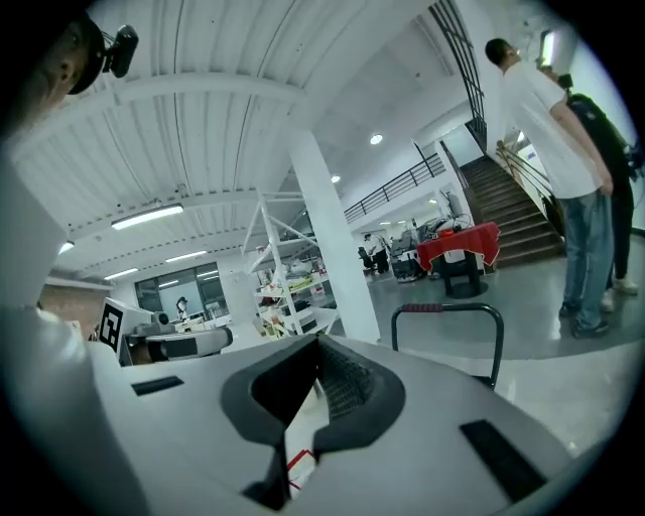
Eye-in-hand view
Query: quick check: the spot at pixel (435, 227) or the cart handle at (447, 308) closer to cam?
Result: the cart handle at (447, 308)
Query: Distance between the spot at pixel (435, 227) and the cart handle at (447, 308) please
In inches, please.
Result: 62.4 inches
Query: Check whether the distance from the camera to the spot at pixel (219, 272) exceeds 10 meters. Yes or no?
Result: no
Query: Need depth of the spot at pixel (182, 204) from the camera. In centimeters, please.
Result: 191.0 centimeters
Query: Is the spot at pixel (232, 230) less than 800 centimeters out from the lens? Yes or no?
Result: yes
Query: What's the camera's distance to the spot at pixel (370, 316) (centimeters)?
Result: 133.2 centimeters
